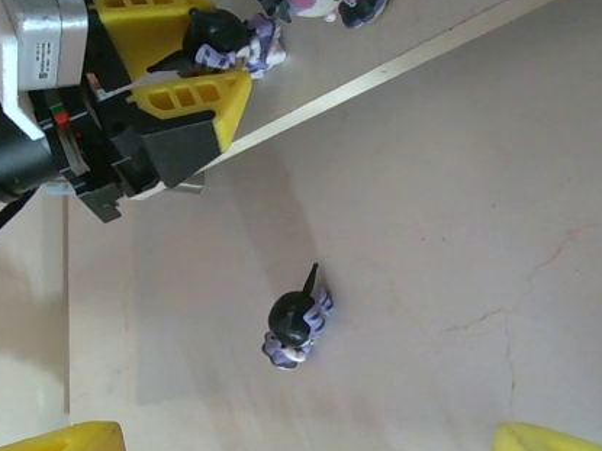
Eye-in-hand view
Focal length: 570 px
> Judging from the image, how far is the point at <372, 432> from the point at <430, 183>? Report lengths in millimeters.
About 151mm
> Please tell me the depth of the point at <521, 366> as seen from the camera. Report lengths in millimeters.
About 264mm
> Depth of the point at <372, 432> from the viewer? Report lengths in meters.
About 0.335m
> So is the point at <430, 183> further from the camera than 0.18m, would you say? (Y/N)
Y
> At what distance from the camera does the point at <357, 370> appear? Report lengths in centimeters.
About 34.6cm
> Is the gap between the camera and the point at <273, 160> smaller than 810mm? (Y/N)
Y
